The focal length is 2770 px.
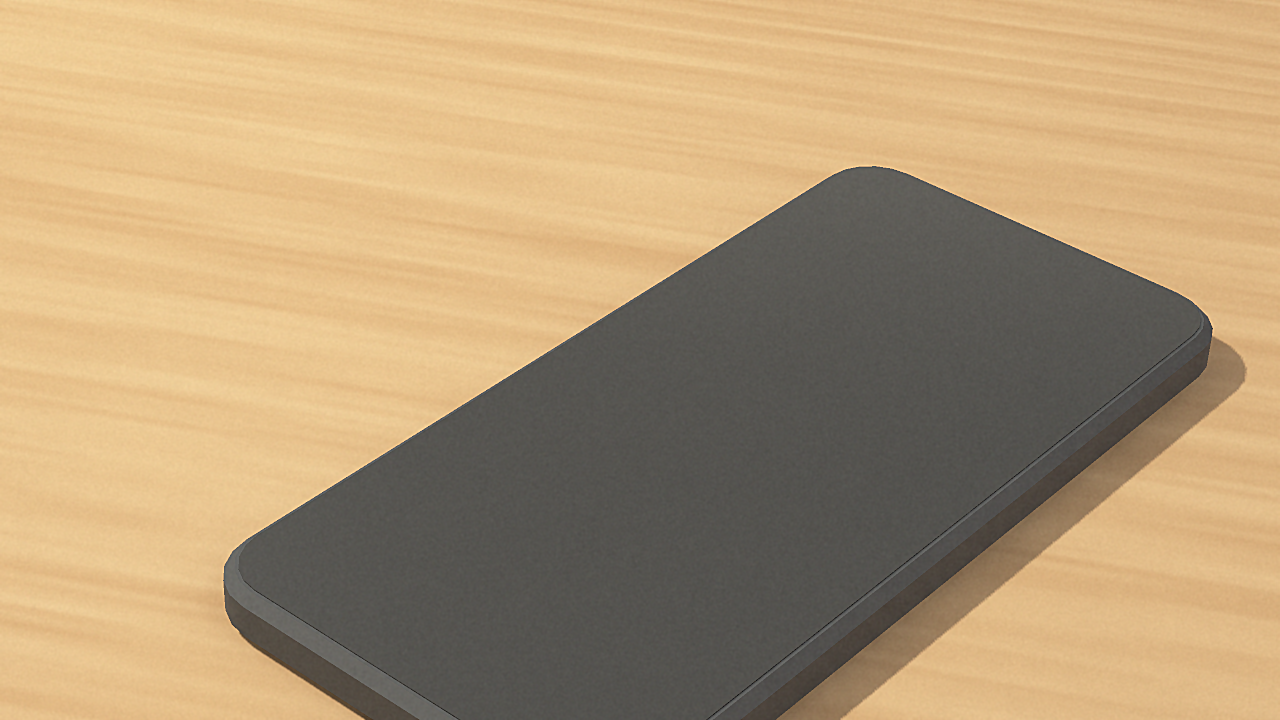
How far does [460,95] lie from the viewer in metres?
0.476

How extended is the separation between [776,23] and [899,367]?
12.0cm

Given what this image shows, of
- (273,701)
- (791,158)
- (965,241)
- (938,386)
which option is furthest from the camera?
(791,158)

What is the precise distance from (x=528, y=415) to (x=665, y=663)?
0.180ft

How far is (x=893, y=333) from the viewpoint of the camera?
1.332 feet

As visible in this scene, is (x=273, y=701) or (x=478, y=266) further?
(x=478, y=266)

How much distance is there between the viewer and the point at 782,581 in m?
0.359

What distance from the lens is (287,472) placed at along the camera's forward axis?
38.8 cm

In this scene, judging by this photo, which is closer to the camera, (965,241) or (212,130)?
(965,241)

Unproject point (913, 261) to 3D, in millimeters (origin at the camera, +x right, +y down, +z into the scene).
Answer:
(42, -15, 422)

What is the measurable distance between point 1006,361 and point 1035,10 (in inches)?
4.98

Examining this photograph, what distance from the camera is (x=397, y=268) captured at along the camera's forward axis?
0.431 meters

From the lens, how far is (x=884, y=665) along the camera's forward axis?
358 millimetres

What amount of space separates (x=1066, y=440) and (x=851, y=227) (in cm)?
6.0

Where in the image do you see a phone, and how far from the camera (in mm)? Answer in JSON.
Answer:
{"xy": [724, 471], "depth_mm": 377}

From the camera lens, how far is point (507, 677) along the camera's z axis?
342 millimetres

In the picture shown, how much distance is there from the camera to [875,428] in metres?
0.387

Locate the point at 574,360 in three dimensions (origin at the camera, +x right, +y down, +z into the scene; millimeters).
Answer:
(-9, 0, 398)
